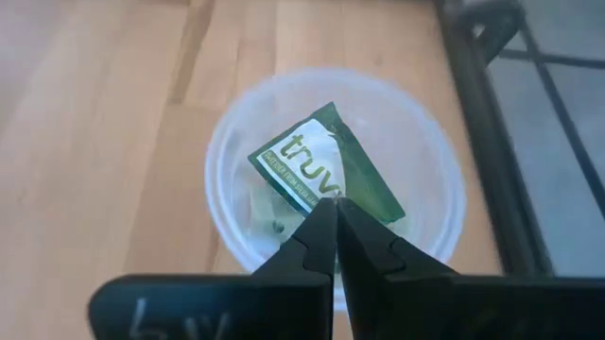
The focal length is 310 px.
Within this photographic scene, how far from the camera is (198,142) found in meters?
0.216

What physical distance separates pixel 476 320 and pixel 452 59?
30.3cm

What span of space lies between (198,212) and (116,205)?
0.050 metres

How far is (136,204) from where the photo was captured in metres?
0.192

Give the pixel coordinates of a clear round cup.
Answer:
(227, 150)

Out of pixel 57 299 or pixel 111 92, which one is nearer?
pixel 57 299

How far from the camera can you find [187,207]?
195 millimetres

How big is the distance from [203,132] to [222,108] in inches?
0.99

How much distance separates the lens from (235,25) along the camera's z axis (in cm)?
27.0

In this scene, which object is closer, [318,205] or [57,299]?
[318,205]

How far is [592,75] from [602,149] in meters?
0.445

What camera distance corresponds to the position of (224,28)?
10.50 inches

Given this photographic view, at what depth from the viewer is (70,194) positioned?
0.619 ft

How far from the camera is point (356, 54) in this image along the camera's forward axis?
27.5 cm

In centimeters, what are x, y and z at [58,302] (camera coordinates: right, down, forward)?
(-13.2, 7.2, 16.3)

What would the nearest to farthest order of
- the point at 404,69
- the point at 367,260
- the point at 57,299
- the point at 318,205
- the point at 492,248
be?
the point at 367,260 < the point at 318,205 < the point at 57,299 < the point at 492,248 < the point at 404,69

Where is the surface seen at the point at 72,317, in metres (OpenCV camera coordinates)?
(-0.123, 0.079, 0.161)

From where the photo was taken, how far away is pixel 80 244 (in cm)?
17.7
